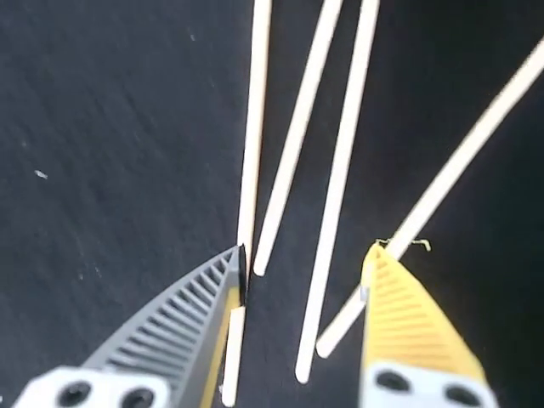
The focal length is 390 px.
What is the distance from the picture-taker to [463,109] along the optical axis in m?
0.140

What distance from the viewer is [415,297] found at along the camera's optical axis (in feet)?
0.332

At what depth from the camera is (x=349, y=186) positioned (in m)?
0.150

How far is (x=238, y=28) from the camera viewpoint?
142 millimetres

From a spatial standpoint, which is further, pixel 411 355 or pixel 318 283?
pixel 318 283

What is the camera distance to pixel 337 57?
5.55 inches

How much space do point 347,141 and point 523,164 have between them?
64mm

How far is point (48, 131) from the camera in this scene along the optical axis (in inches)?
6.21

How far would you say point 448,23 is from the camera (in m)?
0.135

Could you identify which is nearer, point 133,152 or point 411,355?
point 411,355

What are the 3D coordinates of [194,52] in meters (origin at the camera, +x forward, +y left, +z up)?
(0.146, 0.026, 0.055)

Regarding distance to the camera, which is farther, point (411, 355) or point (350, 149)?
point (350, 149)

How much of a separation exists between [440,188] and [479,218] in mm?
19

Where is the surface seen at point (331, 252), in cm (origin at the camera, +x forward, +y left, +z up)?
(15.6, -2.8, -2.2)

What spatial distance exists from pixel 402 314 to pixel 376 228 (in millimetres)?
59

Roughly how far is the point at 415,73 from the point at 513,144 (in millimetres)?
44

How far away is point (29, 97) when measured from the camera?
0.156 meters

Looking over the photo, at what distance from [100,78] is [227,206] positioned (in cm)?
7.0

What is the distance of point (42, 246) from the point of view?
0.168m

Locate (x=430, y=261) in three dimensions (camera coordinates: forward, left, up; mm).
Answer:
(152, -66, -24)

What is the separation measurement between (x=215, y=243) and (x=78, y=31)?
9.8cm
